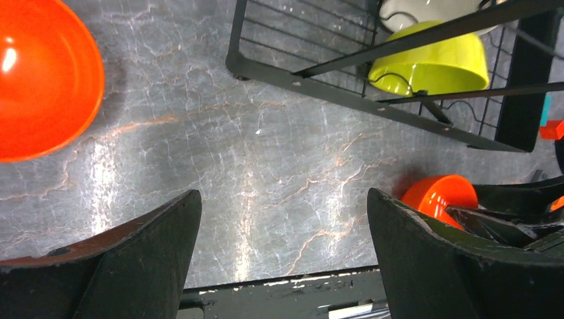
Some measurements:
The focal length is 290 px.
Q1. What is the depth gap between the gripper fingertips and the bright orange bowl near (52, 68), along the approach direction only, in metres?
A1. approx. 0.10 m

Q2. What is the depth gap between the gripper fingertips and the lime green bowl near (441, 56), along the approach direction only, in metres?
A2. approx. 0.14 m

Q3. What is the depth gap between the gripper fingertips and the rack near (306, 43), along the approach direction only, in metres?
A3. approx. 0.21 m

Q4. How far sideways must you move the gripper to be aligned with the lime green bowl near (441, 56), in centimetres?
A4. 14 cm right

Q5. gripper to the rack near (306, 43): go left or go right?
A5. right

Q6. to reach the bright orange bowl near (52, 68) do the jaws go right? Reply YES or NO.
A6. NO

